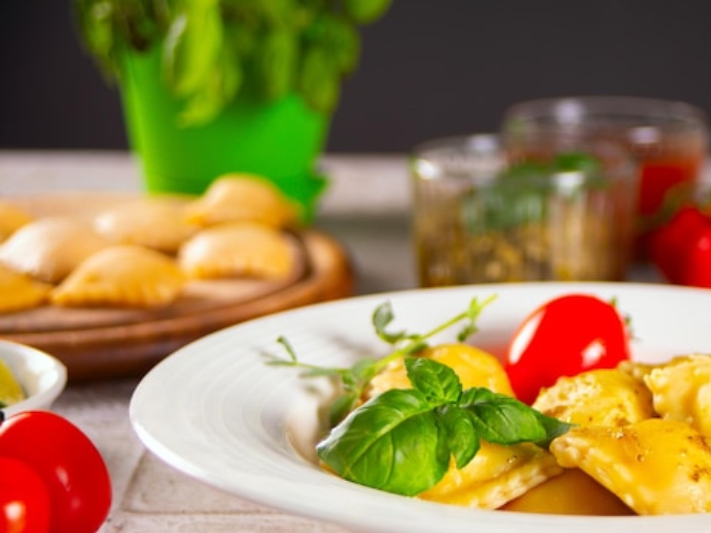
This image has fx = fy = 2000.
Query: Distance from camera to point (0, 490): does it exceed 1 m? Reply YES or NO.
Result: NO
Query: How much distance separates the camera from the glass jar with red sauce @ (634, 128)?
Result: Depth: 0.967 m.
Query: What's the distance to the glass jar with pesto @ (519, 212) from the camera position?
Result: Roughly 0.818 m from the viewpoint.
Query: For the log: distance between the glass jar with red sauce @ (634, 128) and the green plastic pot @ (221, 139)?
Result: approx 0.201 m
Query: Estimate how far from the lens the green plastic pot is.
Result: About 0.976 m from the camera.
